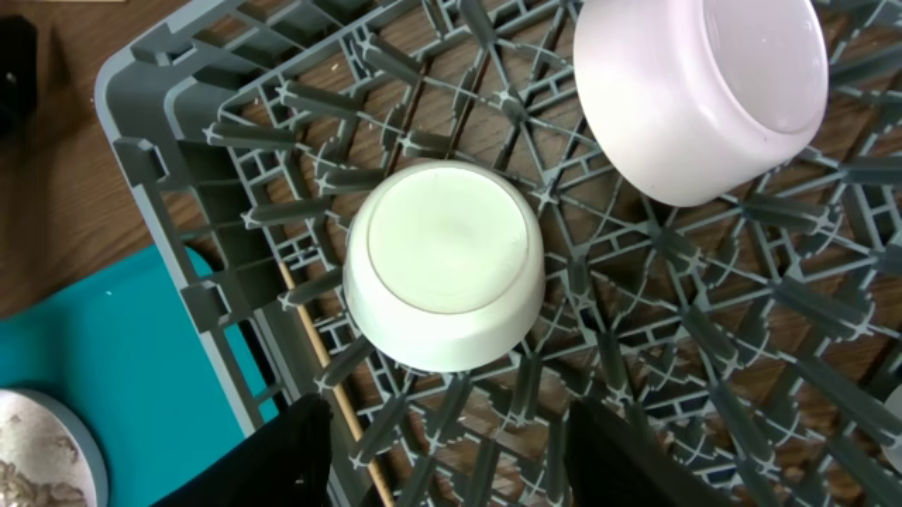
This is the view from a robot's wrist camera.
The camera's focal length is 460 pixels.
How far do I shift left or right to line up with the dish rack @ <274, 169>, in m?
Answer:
Left: 0.129 metres
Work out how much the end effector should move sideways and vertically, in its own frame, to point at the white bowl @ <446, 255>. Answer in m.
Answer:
Left: 0.001 metres; down: 0.024 metres
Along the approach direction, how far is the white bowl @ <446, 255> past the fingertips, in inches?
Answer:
5.2 inches
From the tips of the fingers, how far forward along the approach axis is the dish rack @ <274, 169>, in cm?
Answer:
25.8 centimetres
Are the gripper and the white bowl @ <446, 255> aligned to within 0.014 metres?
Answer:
No
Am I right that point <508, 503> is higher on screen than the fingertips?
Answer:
No
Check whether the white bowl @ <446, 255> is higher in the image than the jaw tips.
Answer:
Yes
